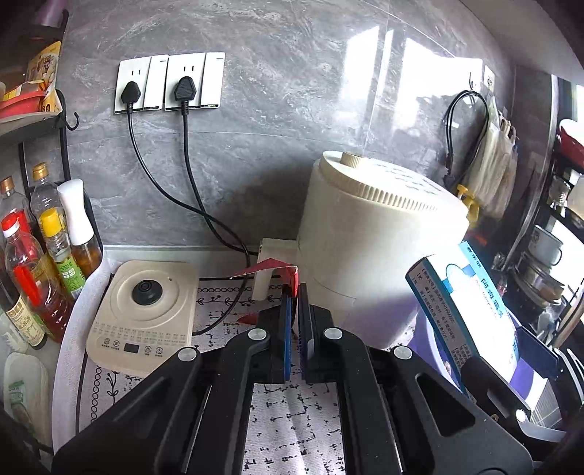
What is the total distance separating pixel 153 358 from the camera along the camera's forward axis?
220 mm

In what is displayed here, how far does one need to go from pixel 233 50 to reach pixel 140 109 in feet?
0.543

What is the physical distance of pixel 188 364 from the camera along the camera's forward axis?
0.201ft

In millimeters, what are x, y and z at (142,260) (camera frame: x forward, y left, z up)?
(366, 291, -52)

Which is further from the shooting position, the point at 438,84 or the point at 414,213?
the point at 438,84

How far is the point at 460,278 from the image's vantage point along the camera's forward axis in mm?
100

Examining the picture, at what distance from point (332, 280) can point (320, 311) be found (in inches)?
5.63

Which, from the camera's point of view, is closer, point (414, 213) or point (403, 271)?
point (414, 213)

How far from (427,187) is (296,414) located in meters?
0.334

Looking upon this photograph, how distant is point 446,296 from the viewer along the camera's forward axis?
0.308 feet

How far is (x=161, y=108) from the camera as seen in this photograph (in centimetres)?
25.5

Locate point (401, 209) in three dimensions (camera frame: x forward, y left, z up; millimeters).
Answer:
(180, -96, 22)

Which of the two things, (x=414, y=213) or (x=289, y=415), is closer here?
(x=414, y=213)

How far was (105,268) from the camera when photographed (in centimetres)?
31.6

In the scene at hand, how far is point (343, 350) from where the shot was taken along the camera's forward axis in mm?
69

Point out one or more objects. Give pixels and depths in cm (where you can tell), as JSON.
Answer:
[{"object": "cream air fryer", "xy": [372, 247], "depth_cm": 20.3}, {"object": "red wrapper scrap", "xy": [268, 268]}]

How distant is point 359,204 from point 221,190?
250 mm

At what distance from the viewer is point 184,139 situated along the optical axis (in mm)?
287
